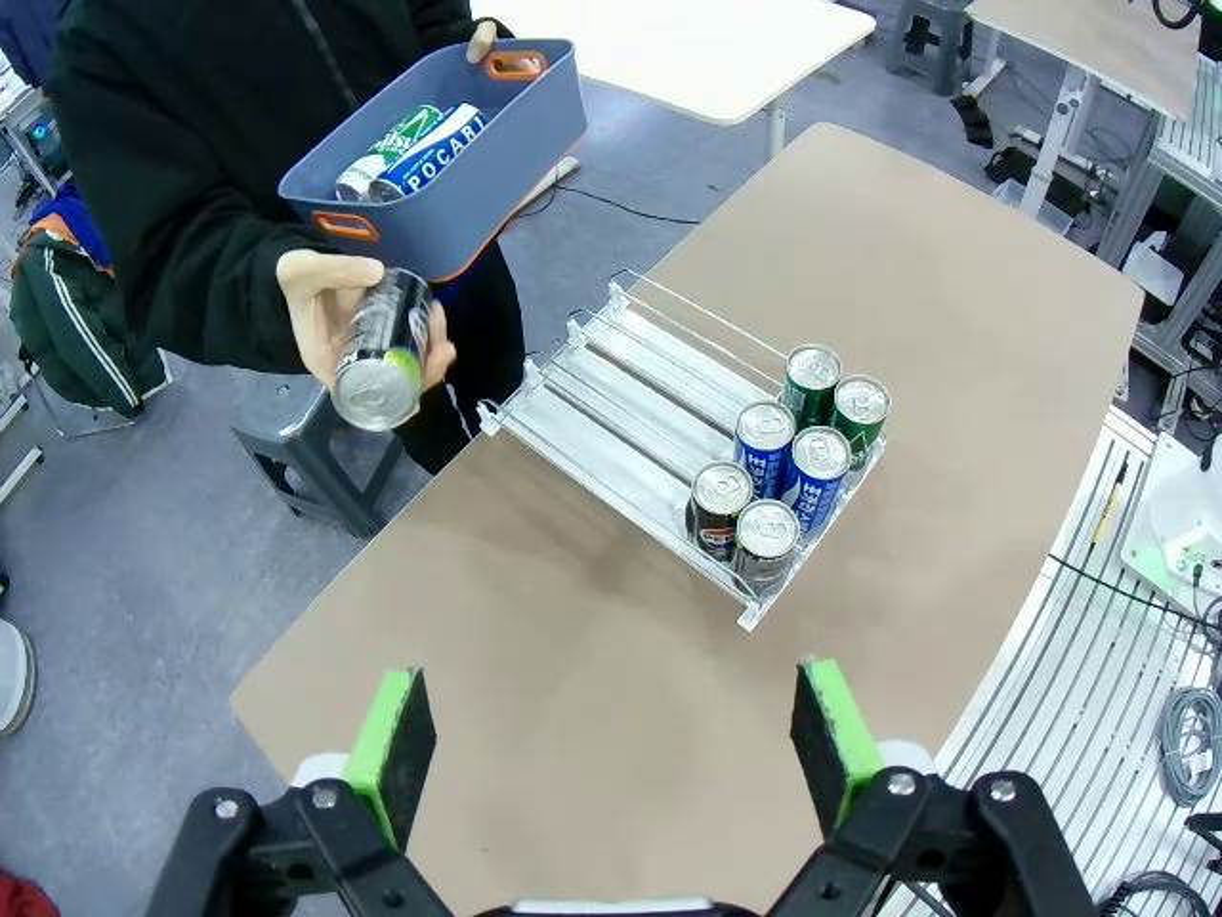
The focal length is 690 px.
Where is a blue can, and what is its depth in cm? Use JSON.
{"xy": [766, 421], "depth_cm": 58.2}
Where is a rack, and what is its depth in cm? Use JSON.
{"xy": [634, 405], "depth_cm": 76.6}
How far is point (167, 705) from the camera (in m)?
1.529
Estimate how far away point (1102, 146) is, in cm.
221.6
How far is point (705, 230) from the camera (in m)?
0.893
